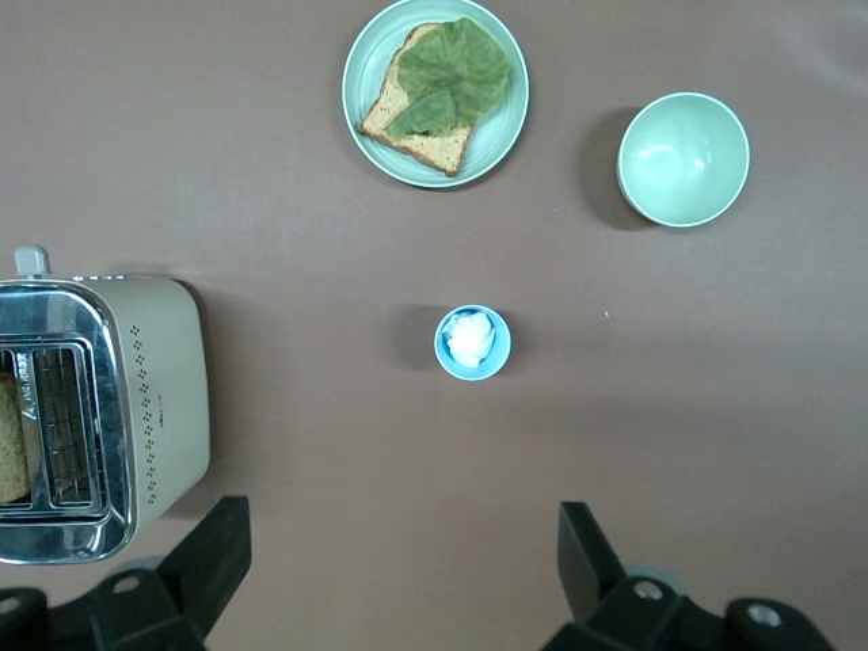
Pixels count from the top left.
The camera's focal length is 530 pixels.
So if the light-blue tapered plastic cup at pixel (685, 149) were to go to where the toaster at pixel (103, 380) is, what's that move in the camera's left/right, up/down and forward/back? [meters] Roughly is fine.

left 0.56, down 0.24, back 0.13

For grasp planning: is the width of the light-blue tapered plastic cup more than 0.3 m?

Nope.

